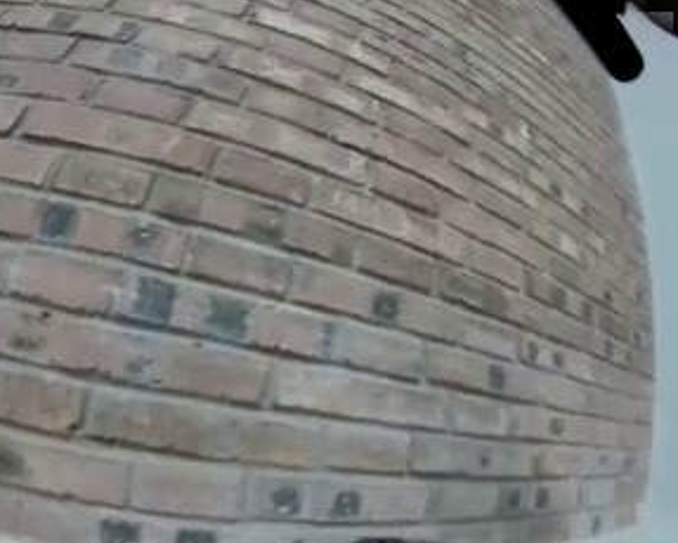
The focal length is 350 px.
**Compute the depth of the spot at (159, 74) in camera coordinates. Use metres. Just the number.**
0.406

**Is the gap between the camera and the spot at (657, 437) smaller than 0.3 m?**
nope

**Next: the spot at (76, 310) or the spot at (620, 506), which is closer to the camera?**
spot at (76, 310)

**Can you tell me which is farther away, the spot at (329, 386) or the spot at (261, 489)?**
spot at (329, 386)

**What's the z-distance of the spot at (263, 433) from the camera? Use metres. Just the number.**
0.321

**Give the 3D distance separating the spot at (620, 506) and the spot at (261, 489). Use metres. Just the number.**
0.727

